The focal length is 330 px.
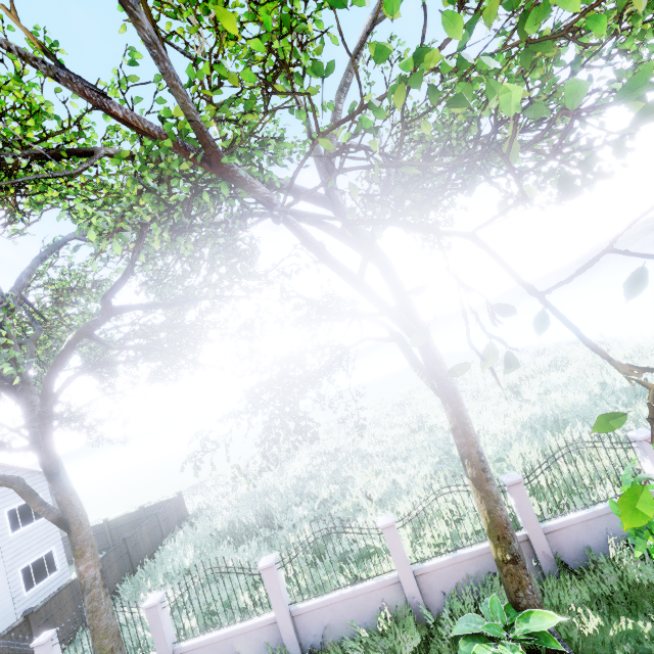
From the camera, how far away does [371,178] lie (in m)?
9.71

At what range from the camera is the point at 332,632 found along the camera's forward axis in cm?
824

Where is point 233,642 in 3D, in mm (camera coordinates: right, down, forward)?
(-2413, 8134, 8438)

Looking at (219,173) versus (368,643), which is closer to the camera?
(219,173)

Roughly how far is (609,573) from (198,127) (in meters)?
10.8

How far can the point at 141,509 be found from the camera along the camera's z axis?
71.1ft

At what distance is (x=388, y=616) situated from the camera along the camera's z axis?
26.4 ft

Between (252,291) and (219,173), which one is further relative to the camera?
(252,291)

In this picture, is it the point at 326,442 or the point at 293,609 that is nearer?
the point at 293,609

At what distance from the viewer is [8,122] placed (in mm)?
7414

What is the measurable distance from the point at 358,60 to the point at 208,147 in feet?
21.6

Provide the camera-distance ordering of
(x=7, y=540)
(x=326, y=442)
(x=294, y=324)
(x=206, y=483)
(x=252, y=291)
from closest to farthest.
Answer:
1. (x=294, y=324)
2. (x=252, y=291)
3. (x=7, y=540)
4. (x=326, y=442)
5. (x=206, y=483)

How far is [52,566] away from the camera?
59.5 ft

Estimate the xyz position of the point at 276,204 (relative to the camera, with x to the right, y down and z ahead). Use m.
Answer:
(-0.65, -1.57, 4.21)

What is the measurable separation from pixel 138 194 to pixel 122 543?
18.4 m

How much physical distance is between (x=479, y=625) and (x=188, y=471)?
4554cm

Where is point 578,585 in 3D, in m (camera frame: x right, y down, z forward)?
(5.47, 5.61, 7.11)

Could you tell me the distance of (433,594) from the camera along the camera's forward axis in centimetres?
810

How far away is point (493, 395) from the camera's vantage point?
904 inches

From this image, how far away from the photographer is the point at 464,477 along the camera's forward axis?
13.9 m

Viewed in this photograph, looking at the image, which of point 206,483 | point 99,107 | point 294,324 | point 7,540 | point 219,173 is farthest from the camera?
point 206,483

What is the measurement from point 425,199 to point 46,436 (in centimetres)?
995

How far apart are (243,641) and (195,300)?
892cm
